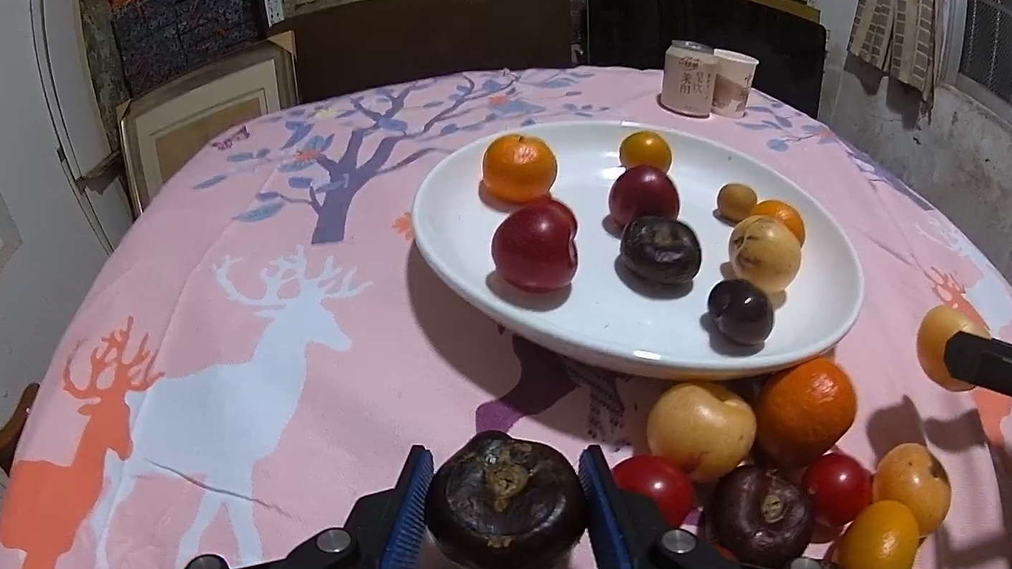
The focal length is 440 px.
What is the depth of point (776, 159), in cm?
36.2
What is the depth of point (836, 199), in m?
0.306
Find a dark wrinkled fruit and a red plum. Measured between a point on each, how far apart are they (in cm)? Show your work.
Dark wrinkled fruit: at (659, 253), depth ≈ 19.6 cm
Red plum: at (534, 251), depth ≈ 18.2 cm
Gap in the image plane ≈ 6.1 cm
Depth gap = 19.6 - 18.2 = 1.4 cm
Distance = sqrt(gap in the image plane^2 + depth gap^2) = sqrt(6.1^2 + 1.4^2) = 6.3 cm
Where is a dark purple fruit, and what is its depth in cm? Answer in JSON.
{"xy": [507, 509], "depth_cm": 9.9}
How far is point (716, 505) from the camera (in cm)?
12.9
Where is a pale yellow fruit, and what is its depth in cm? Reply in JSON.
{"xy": [765, 253], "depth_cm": 18.1}
